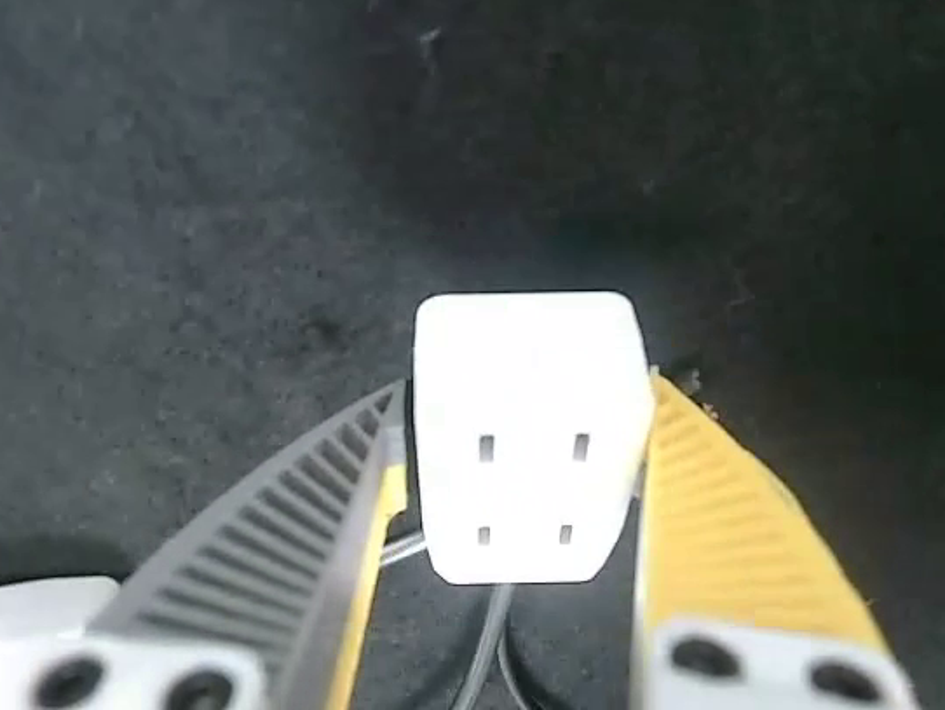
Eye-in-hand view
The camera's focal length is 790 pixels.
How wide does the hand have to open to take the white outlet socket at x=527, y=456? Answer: 0.031 m
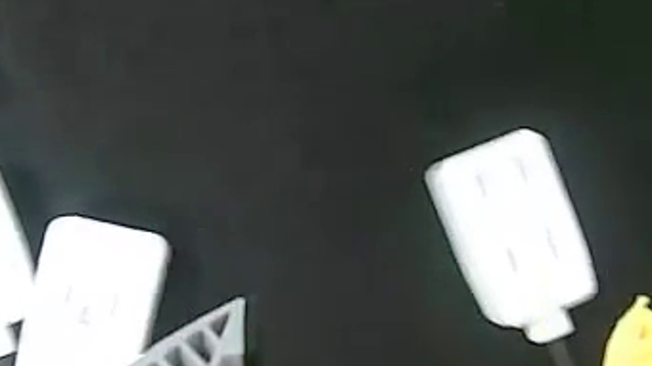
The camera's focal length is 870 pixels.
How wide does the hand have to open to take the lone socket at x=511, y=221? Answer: 0.035 m
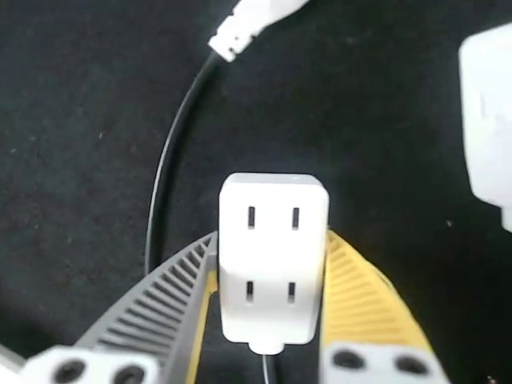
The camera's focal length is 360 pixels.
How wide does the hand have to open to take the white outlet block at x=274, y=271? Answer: 0.032 m
